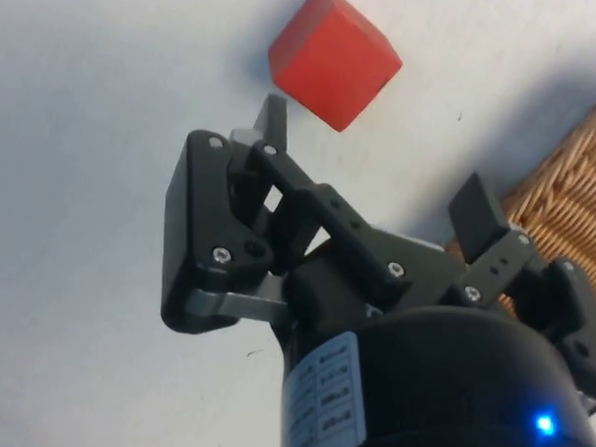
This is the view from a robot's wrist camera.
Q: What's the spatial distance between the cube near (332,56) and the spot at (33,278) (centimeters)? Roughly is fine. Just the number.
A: 27
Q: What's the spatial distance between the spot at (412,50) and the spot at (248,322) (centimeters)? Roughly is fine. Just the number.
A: 24
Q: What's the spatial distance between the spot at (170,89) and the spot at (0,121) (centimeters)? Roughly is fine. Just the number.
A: 10
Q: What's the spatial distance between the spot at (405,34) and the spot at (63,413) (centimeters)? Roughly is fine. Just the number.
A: 41
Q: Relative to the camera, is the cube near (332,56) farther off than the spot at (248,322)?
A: no
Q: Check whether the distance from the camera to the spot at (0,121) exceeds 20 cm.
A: yes
